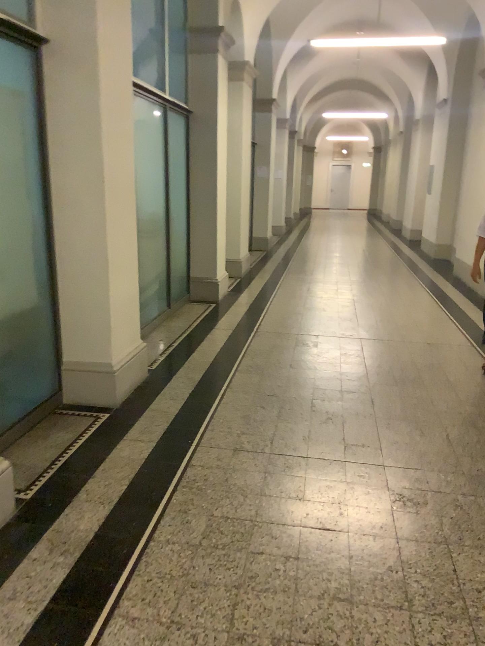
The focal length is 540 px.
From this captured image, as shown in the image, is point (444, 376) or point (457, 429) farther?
point (444, 376)

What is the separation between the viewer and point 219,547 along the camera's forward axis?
85.3 inches

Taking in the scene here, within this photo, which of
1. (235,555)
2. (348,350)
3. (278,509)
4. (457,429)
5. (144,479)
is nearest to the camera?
(235,555)

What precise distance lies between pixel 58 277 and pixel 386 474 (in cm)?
227

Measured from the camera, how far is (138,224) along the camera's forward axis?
3.72 meters

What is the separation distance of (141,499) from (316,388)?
175cm

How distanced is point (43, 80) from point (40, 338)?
1.50m

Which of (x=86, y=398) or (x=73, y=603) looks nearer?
(x=73, y=603)

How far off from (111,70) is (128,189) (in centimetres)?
71

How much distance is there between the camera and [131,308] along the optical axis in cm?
374

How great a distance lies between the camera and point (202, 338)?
4.92m

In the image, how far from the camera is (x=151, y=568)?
2041 mm

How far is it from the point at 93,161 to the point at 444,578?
2756 mm

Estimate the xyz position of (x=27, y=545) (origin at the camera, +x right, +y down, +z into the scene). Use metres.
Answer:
(-0.85, 0.91, 2.13)

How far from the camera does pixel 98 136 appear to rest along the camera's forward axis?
3135mm

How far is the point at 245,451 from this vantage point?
2.95 metres

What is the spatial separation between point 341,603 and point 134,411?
189 cm

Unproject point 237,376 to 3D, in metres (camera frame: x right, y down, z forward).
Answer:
(-0.03, 0.46, 4.06)

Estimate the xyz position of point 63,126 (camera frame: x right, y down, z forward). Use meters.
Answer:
(-1.04, -1.11, 3.14)

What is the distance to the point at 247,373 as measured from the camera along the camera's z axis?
4125 mm

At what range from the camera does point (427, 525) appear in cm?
234

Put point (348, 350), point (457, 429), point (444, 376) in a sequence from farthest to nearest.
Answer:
1. point (348, 350)
2. point (444, 376)
3. point (457, 429)

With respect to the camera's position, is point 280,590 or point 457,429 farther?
point 457,429
